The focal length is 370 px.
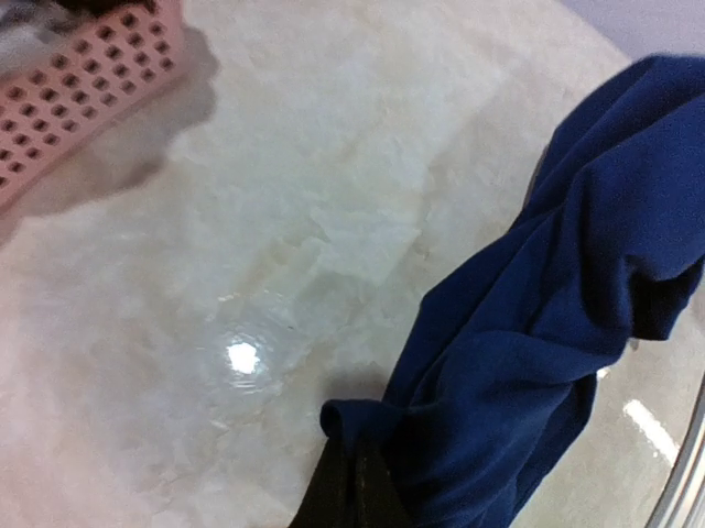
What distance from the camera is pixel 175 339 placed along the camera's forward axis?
0.174 meters

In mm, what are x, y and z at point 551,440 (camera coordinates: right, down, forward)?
(109, 98, 166)

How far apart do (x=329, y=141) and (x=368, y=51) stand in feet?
0.317

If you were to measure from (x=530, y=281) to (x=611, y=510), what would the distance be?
0.663ft

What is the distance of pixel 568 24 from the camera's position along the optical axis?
337 millimetres

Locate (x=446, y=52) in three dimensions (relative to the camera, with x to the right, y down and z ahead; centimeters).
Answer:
(8.0, -17.1, 27.1)

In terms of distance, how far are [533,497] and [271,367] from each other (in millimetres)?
169

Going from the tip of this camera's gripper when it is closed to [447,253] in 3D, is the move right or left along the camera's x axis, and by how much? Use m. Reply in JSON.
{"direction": "right", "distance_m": 0.056}

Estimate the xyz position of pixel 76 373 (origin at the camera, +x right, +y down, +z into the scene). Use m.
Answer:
(-0.147, 0.062, 0.158)

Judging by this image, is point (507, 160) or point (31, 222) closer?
point (31, 222)

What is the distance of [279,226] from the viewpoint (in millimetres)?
201

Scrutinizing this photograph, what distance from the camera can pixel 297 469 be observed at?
16.2 cm

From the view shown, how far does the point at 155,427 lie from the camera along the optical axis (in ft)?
0.517

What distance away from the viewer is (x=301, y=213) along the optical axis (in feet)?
0.674

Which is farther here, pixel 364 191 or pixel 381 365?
pixel 364 191

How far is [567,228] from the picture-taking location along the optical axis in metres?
0.118

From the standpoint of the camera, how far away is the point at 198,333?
0.177 meters

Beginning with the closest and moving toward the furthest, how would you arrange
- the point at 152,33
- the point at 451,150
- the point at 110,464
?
the point at 110,464 → the point at 152,33 → the point at 451,150

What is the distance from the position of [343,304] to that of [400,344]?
37 mm

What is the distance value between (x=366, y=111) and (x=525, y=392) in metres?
0.198

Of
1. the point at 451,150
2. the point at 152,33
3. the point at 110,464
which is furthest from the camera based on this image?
the point at 451,150

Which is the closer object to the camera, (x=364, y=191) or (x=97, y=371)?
(x=97, y=371)

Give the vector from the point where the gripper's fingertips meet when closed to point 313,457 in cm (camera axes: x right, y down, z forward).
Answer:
(-1.8, 4.4, 7.3)

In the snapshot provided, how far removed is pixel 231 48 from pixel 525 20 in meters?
0.305

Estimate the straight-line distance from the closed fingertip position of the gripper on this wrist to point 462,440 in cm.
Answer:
3.1

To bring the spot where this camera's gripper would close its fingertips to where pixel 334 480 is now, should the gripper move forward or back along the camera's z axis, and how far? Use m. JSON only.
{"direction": "back", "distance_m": 0.023}

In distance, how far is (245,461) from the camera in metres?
0.160
